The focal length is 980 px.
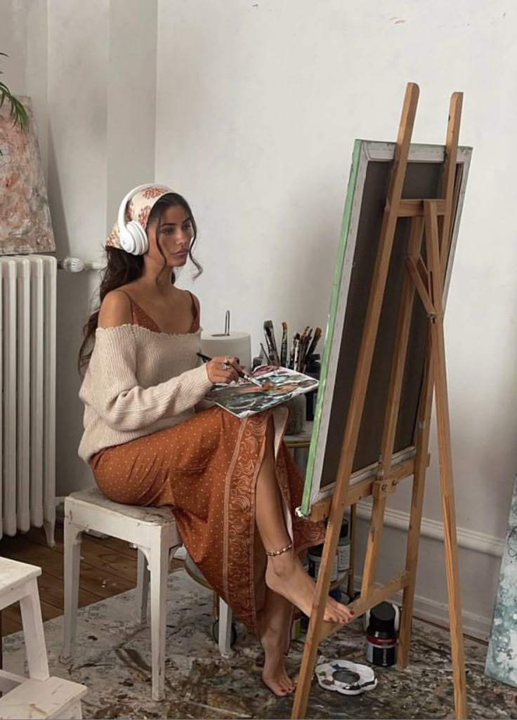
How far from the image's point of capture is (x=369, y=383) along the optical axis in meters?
2.13

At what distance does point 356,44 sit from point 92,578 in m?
1.77

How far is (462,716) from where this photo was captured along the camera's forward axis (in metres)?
2.26

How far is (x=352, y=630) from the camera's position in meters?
2.74

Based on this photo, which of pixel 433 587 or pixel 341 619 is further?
pixel 433 587

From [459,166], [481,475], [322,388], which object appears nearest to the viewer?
[322,388]

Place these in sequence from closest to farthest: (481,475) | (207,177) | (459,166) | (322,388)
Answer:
(322,388) < (459,166) < (481,475) < (207,177)

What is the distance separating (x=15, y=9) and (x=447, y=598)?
90.2 inches

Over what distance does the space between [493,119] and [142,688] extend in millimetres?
1698

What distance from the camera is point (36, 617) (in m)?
1.89

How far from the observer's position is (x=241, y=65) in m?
3.04

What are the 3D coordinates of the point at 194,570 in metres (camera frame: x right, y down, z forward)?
(-0.18, 0.59, 2.72)

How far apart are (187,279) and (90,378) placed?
90 centimetres

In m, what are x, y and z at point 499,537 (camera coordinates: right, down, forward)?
(0.66, 0.49, 2.68)

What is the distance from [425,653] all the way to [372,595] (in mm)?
499

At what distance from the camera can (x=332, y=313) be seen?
1902mm

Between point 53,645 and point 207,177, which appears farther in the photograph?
point 207,177

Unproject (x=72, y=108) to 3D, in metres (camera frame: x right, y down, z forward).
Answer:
(-0.62, -0.84, 3.26)

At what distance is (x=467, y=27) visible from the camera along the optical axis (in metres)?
2.57

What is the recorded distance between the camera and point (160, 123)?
328 cm

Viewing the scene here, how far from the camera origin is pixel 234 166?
3100 millimetres

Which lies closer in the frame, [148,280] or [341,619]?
[341,619]

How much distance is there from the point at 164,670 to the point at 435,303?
1123 millimetres
